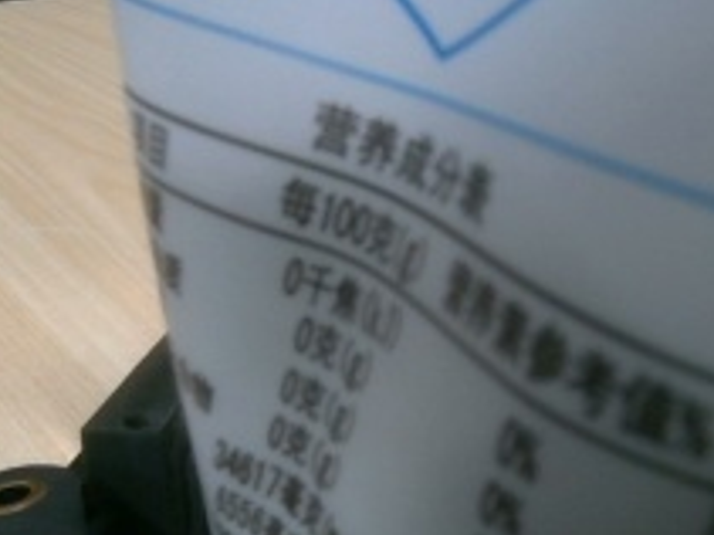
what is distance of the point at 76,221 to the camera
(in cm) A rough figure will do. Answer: Around 27 centimetres.
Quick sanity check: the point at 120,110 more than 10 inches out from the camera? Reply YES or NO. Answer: YES
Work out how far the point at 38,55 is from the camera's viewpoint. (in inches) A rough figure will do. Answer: The point at 38,55 sits about 17 inches away.
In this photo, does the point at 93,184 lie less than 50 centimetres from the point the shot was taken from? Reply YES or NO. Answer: YES
